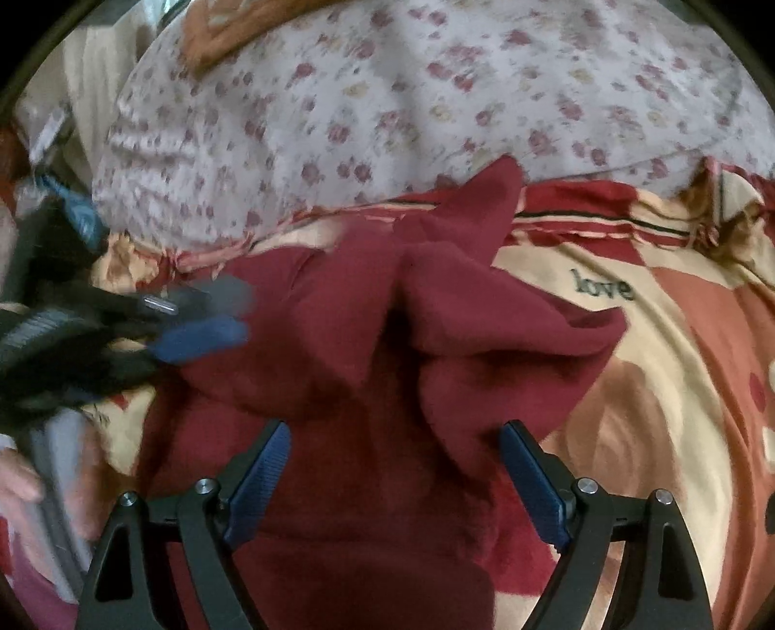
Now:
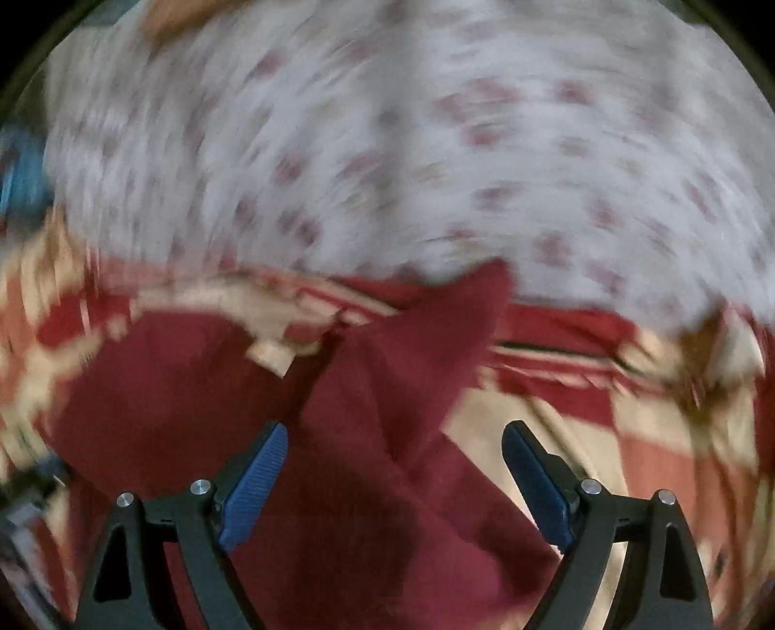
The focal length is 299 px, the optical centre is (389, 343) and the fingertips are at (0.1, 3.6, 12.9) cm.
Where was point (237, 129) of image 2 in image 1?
[292, 117]
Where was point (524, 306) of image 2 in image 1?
[532, 185]
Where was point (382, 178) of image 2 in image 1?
[405, 124]
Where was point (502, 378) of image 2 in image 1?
[532, 236]
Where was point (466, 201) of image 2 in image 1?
[468, 124]
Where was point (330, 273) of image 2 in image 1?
[384, 198]
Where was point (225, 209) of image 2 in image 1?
[293, 174]
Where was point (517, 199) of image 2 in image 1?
[504, 114]
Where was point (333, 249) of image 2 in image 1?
[384, 179]
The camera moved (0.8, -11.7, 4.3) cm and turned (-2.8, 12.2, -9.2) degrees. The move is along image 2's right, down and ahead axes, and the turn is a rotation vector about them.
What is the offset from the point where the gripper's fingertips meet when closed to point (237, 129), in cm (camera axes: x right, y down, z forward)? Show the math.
In image 1: (292, 117)
Lens distortion: too large to triangulate
Depth by eye: about 18.6 cm
Right of the camera: about -13.3 cm
Down from the camera: about -18.7 cm
Offset = (right, down, depth) - fingertips = (-13.3, -18.7, 18.6) - (0.1, 3.6, 12.9) = (-13.4, -22.3, 5.7) cm
Between the fingers? no
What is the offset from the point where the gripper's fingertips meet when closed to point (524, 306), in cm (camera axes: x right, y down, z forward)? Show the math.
In image 1: (532, 185)
Lens distortion: too large to triangulate
Depth by eye: about 21.5 cm
Right of the camera: about 10.5 cm
Down from the camera: about -2.9 cm
Offset = (right, down, depth) - fingertips = (10.5, -2.9, 21.5) - (0.1, 3.6, 12.9) = (10.4, -6.5, 8.6) cm
Between the fingers? no
